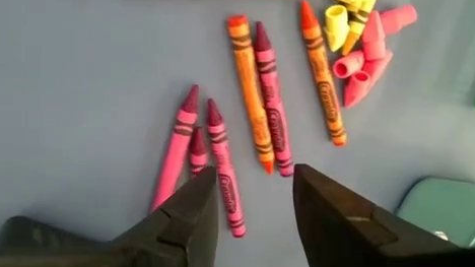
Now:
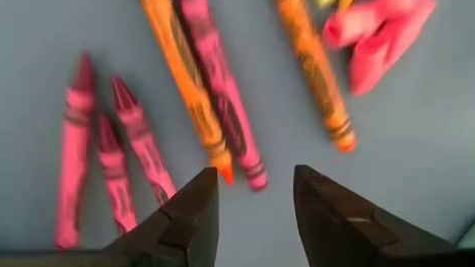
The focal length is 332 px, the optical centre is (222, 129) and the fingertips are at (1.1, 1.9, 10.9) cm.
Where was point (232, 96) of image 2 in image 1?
[281, 111]
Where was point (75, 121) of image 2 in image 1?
[182, 132]
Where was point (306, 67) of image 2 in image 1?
[322, 91]
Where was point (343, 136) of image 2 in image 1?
[339, 136]
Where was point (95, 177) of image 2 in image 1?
[185, 172]
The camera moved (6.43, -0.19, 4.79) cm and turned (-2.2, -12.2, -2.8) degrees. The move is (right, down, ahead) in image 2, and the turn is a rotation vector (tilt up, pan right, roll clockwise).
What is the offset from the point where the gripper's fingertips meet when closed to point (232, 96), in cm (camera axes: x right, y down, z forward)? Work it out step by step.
Same point in image 1: (281, 111)
Lens distortion: small
With the camera's turn undone = (281, 111) rotated by (2.2, 12.2, 2.8) degrees = (359, 101)
Shift in x = 359 - 232 = 127 px
Pixels from centre = 359 - 222 = 137 px
Depth = (focal length · move right - pixels from centre · move ahead) / shift = (332 · 6.43 - 137 · 4.79) / 127 = (2134.76 - 656.23) / 127 = 1478.53 / 127 = 11.6 cm
Right of the camera = (x - centre x) · depth / focal length = (232 - 222) · 11.6 / 332 = 0.3 cm
Down from the camera = (y - centre y) · depth / focal length = (96 - 129) · 11.6 / 332 = -1.2 cm
From the fingertips = (right, down, depth) - fingertips = (0.3, -1.2, 11.6) - (1.1, 1.9, 10.9) = (-0.8, -3.1, 0.7) cm
Is that point where the fingertips would close? no
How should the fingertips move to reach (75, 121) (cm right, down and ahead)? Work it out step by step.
Same point in image 1: (182, 132)
Lens distortion: small
With the camera's turn undone = (182, 132) rotated by (2.2, 12.2, 2.8) degrees = (253, 119)
Shift in x = 253 - 75 = 178 px
Pixels from centre = 253 - 222 = 31 px
Depth = (focal length · move right - pixels from centre · move ahead) / shift = (332 · 6.43 - 31 · 4.79) / 178 = (2134.76 - 148.49) / 178 = 1986.27 / 178 = 11.2 cm
Right of the camera = (x - centre x) · depth / focal length = (75 - 222) · 11.2 / 332 = -5.0 cm
Down from the camera = (y - centre y) · depth / focal length = (121 - 129) · 11.2 / 332 = -0.3 cm
From the fingertips = (right, down, depth) - fingertips = (-5.0, -0.3, 11.2) - (1.1, 1.9, 10.9) = (-6.1, -2.2, 0.3) cm
Is that point where the fingertips would close? no
